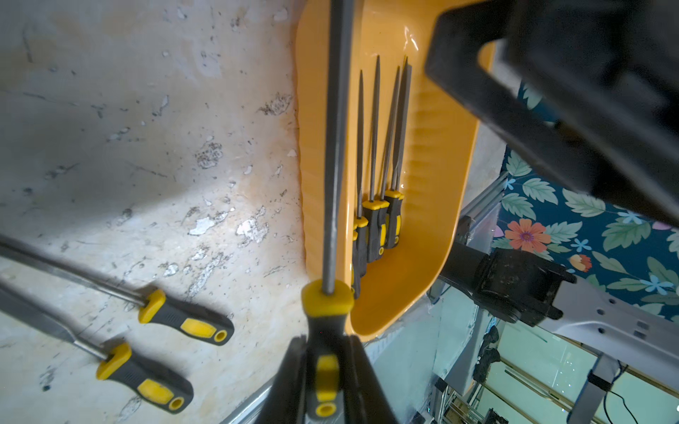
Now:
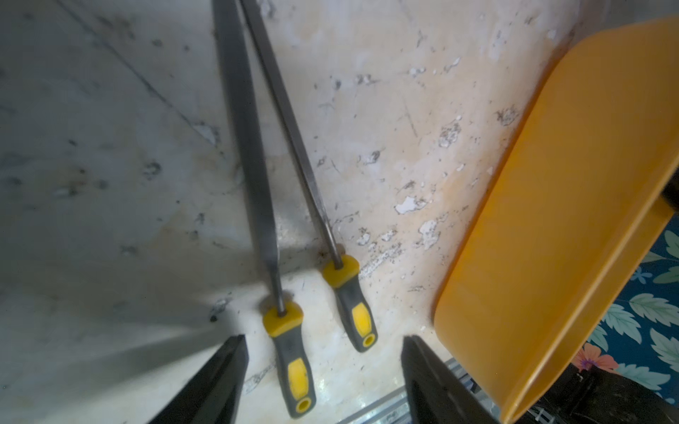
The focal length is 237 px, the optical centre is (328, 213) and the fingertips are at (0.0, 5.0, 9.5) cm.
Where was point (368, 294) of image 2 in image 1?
[214, 300]
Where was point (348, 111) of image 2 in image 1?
[61, 201]
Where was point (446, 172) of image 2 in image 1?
[232, 181]
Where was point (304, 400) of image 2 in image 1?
[175, 400]
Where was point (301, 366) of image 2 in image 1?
[151, 383]
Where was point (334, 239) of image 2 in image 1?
[130, 287]
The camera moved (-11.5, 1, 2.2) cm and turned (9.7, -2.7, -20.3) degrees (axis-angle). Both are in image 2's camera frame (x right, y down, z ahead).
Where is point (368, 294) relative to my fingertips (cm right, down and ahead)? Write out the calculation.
Same point in image 1: (214, 300)
Lens distortion: small
Corrected for the turn = (214, 300) rotated by (-9.7, 2.7, 20.3) degrees = (190, 299)
Parallax in x = 190 − 368 = -178 px
Pixels from centre = 190 − 328 = -138 px
Depth = (focal length × move right − pixels from centre × move ahead) / parallax = (237 × (-11.5) − (-138) × 2.2) / (-178) = (-2725.5 − (-303.6)) / (-178) = -2421.9 / (-178) = 13.6 cm
Right of the camera ≈ 2.3 cm
Down from the camera ≈ 4.4 cm
Offset = (right, down, depth) − fingertips = (2.3, 4.4, 13.6) − (0.0, 5.0, 9.5) = (2.3, -0.6, 4.1) cm
Between the fingers? no
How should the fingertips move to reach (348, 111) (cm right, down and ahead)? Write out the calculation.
Same point in image 1: (61, 201)
Lens distortion: small
Corrected for the turn = (61, 201) rotated by (-9.7, 2.7, 20.3) degrees = (103, 156)
Parallax in x = 103 − 348 = -245 px
Pixels from centre = 103 − 328 = -225 px
Depth = (focal length × move right − pixels from centre × move ahead) / parallax = (237 × (-11.5) − (-225) × 2.2) / (-245) = (-2725.5 − (-495)) / (-245) = -2230.5 / (-245) = 9.1 cm
Right of the camera ≈ 0.8 cm
Down from the camera ≈ -3.7 cm
Offset = (right, down, depth) − fingertips = (0.8, -3.7, 9.1) − (0.0, 5.0, 9.5) = (0.8, -8.7, -0.4) cm
Between the fingers? no
